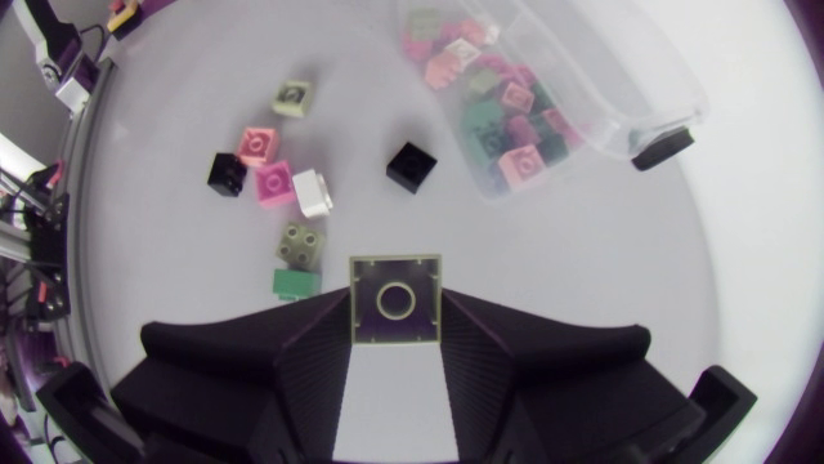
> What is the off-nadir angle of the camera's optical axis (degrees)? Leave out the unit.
15
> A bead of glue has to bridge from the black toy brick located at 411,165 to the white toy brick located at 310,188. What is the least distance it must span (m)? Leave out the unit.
0.05
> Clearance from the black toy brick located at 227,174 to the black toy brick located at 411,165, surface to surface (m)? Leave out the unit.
0.13
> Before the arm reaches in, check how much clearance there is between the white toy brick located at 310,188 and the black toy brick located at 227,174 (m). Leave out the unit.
0.06
